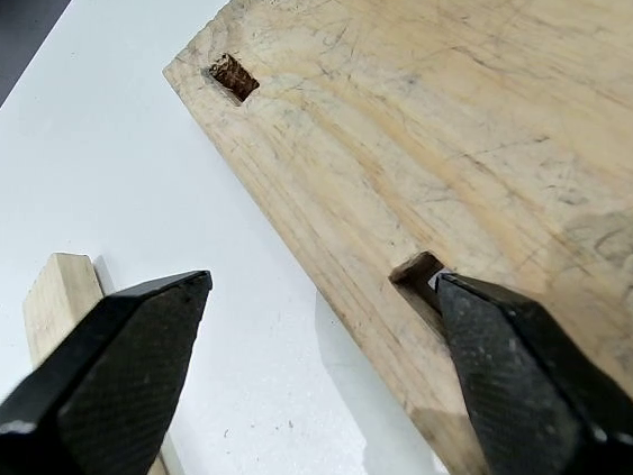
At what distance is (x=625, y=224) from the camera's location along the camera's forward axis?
0.079 metres

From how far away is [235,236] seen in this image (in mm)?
156

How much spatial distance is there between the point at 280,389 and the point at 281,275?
0.145 ft

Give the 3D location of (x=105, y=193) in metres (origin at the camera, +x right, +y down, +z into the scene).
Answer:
(-0.123, -0.025, 0.208)

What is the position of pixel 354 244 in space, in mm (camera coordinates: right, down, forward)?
(12, 2, 105)

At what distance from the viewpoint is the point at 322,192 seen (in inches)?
4.55

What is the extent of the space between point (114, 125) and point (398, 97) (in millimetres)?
194

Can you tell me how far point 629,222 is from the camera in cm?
7.9

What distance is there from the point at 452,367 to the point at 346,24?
12.9 centimetres

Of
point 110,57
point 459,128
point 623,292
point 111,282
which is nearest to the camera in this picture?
point 623,292

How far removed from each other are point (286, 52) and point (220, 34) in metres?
0.041

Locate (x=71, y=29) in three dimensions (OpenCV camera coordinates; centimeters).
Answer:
(-20.9, -17.7, 31.3)

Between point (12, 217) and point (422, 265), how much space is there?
285mm

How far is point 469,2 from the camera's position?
0.119 m

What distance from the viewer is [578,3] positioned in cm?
10.1

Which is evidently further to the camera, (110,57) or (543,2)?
(110,57)

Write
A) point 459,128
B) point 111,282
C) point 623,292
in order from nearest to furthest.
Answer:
point 623,292 → point 459,128 → point 111,282

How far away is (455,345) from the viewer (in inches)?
3.22

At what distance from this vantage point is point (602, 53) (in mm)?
95

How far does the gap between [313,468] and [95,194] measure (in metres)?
0.196

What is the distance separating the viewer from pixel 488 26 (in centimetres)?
11.2

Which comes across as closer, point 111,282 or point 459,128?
point 459,128
